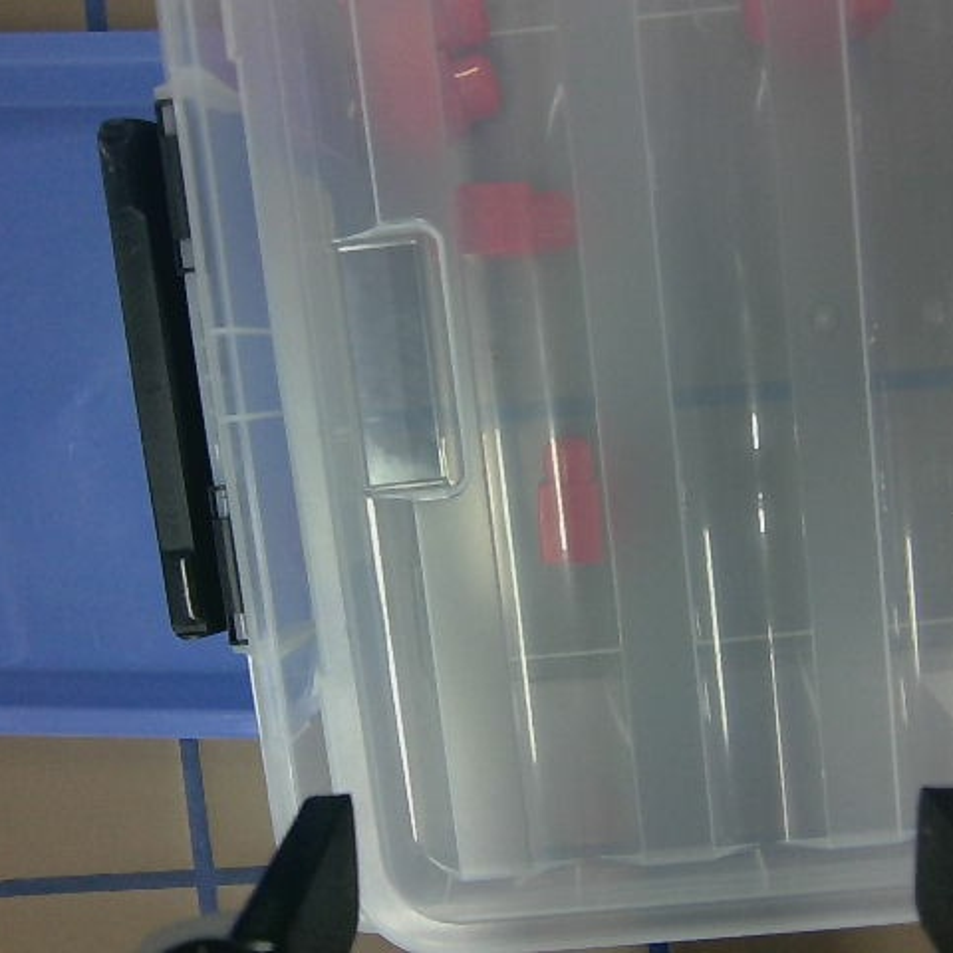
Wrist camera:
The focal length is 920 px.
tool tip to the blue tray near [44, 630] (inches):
17
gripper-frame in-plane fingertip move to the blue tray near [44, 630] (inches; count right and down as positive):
[-11, 2]
